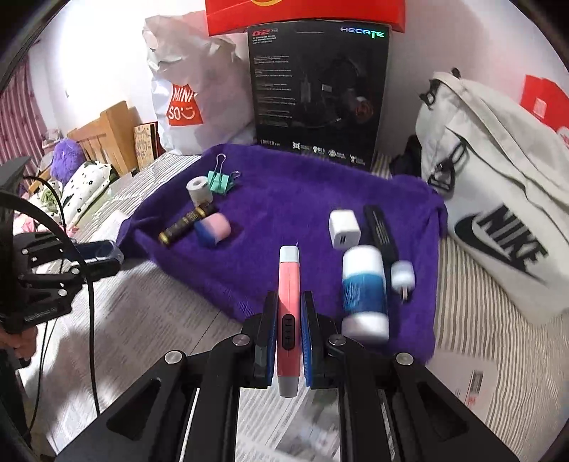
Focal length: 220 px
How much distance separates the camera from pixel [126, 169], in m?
0.678
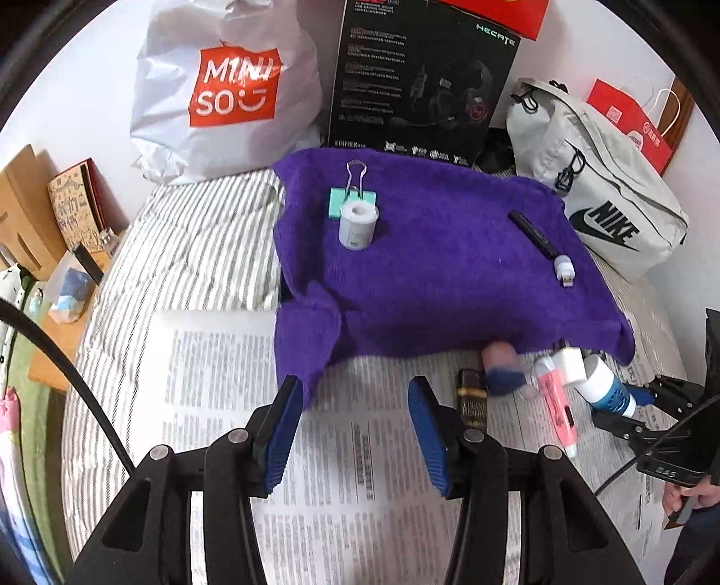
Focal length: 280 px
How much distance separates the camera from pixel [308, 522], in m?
0.120
